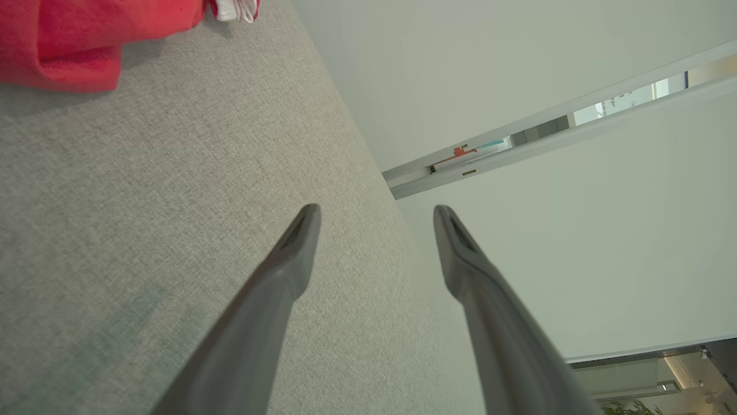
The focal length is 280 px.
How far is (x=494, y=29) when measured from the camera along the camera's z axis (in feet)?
1.897

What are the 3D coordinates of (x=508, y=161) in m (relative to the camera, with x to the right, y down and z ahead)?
(0.361, -0.097, 0.717)

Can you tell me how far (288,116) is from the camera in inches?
10.24

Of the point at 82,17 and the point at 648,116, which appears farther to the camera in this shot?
the point at 648,116

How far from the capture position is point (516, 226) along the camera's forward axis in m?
0.812

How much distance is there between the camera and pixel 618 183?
27.34 inches

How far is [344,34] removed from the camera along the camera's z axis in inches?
24.74

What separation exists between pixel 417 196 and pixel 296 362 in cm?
66.7

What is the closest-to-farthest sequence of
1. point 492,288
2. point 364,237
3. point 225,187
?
point 492,288
point 225,187
point 364,237

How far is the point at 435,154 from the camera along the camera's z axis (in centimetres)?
74.4

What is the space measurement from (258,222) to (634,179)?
89.5 cm

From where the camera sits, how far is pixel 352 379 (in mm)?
229

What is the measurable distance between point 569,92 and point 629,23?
15.9 centimetres

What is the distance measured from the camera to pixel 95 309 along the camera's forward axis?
11.2 cm

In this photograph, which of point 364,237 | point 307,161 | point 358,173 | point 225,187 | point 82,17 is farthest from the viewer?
point 358,173

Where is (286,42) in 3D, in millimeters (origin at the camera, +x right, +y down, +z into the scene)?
(-90, -172, 306)

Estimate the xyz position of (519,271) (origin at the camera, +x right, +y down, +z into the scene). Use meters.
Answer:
(0.488, 0.233, 0.896)

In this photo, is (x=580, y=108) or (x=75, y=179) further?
(x=580, y=108)

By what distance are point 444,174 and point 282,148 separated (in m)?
0.604

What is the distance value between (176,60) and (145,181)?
85mm

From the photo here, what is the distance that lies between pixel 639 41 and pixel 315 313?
79.1cm

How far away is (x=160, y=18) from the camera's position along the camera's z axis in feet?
0.431

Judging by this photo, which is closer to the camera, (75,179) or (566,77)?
(75,179)
